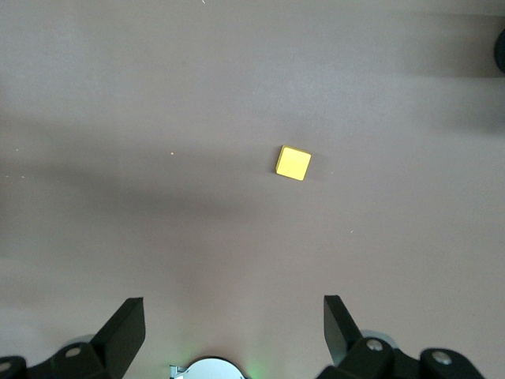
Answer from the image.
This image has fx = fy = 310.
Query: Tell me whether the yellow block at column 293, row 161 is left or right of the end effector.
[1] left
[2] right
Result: [2] right
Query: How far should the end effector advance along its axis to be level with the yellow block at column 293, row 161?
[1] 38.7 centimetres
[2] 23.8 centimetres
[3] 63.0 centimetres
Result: [1] 38.7 centimetres
